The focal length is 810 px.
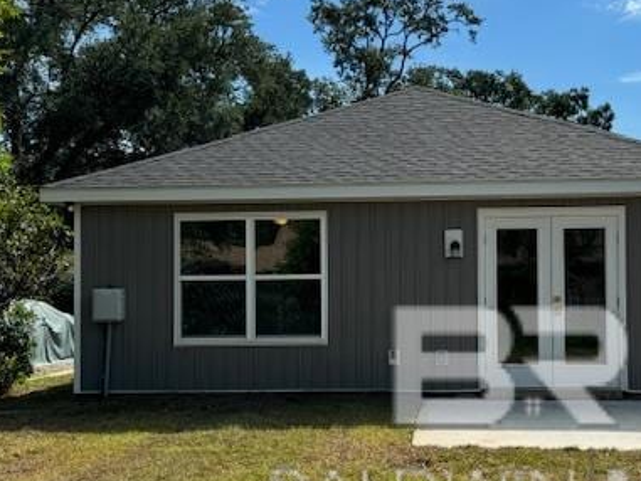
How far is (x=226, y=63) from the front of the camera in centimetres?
2753

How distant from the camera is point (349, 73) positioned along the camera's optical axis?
34.5 m

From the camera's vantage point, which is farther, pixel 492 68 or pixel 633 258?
pixel 492 68

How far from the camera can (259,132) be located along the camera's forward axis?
10.7 m

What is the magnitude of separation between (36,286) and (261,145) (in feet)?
10.6

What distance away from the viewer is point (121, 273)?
942cm

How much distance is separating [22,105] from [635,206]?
71.2 ft

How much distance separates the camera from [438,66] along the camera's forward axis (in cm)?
3400

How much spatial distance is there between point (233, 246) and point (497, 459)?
14.5 ft

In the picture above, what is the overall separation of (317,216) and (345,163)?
2.30 feet

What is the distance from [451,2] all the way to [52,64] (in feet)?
54.5

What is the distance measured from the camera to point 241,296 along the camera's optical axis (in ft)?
30.4

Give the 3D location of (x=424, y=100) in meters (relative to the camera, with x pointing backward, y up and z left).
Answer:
(-11.27, 1.97, -1.46)

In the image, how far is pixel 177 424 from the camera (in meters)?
7.61

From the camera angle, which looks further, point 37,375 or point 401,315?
point 37,375

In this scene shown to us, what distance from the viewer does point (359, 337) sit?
29.5 ft

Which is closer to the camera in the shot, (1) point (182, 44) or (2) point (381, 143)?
(2) point (381, 143)

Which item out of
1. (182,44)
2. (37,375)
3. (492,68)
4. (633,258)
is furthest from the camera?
(492,68)

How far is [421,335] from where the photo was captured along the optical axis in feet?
29.1

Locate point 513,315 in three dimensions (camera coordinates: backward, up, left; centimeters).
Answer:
(-867, -82, -211)

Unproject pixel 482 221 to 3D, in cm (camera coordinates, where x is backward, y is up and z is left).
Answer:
(-876, 21, -177)

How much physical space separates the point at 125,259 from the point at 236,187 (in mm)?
1608

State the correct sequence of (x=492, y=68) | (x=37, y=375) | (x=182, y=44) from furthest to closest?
(x=492, y=68)
(x=182, y=44)
(x=37, y=375)
